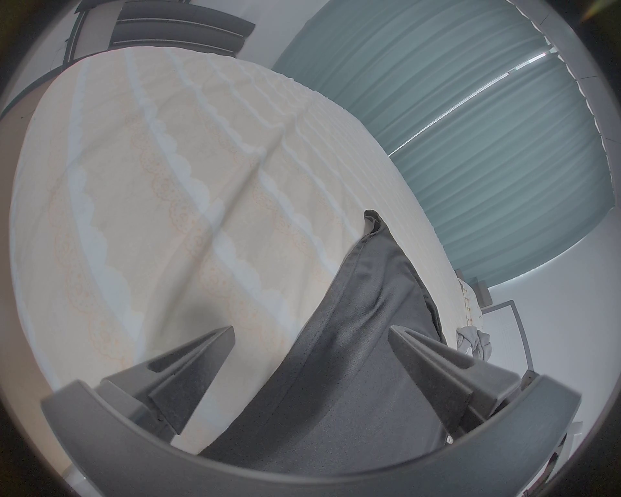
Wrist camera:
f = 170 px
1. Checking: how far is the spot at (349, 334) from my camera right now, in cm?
approx. 13.8 centimetres
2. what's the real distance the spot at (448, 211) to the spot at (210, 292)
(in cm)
approx. 173.2 centimetres
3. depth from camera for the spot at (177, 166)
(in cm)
approx. 10.0 centimetres
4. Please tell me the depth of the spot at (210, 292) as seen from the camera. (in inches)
approx. 3.5 inches
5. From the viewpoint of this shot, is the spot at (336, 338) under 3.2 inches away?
no
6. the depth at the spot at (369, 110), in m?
approx. 1.145 metres
